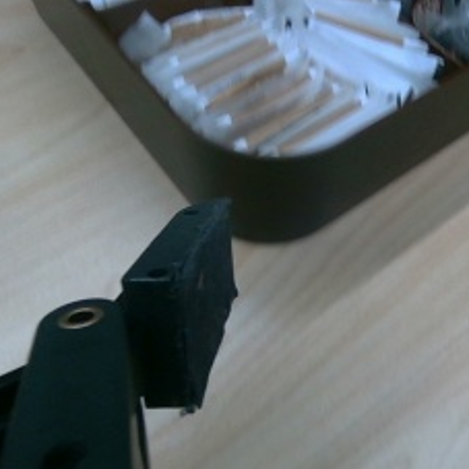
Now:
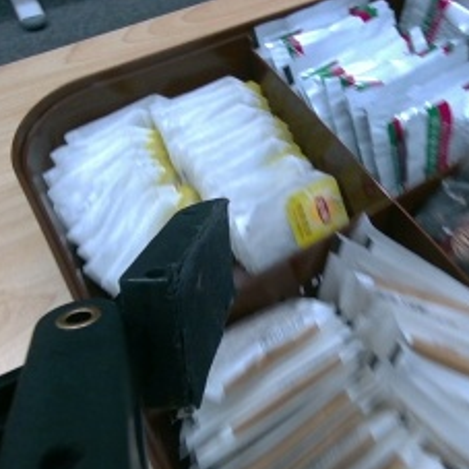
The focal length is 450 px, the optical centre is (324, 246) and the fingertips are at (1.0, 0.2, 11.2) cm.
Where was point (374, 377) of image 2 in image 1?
[288, 31]
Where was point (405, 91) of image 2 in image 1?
out of view
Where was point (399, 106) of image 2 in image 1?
out of view
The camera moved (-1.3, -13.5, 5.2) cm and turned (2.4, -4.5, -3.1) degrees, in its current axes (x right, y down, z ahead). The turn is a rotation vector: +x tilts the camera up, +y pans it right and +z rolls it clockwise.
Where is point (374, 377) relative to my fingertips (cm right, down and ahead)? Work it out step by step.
Same point in image 1: (288, 31)
Lens distortion: small
Without the rotation = (288, 31) rotated by (-2.4, 4.5, 3.1) degrees = (335, 54)
Disparity in y = 54 - 377 = -323 px
Pixels from centre = 54 - 246 = -192 px
Depth = (focal length × move down - pixels from centre × move ahead) / disparity = (450 × (-13.5) - (-192) × 5.2) / (-323) = (-6075 - (-998.4)) / (-323) = -5076.6 / (-323) = 15.7 cm
Right of the camera = (x - centre x) × depth / focal length = (374 - 324) × 15.7 / 450 = 1.7 cm
Down from the camera = (y - centre y) × depth / focal length = (377 - 246) × 15.7 / 450 = 4.6 cm
From the fingertips = (right, down, depth) - fingertips = (1.7, 4.6, 15.7) - (1.0, 0.2, 11.2) = (0.7, 4.4, 4.5) cm
Would closing now pinch that exact spot? no
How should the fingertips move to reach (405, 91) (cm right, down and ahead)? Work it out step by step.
Same point in image 1: out of view, so can't triangulate
Depth ≈ 21.6 cm
Right of the camera = (x - centre x) × depth / focal length = (405 - 324) × 21.6 / 450 = 3.9 cm
Down from the camera = (y - centre y) × depth / focal length = (91 - 246) × 21.6 / 450 = -7.4 cm
From the fingertips = (right, down, depth) - fingertips = (3.9, -7.4, 21.6) - (1.0, 0.2, 11.2) = (2.9, -7.6, 10.4) cm
Would closing now pinch that exact spot? no
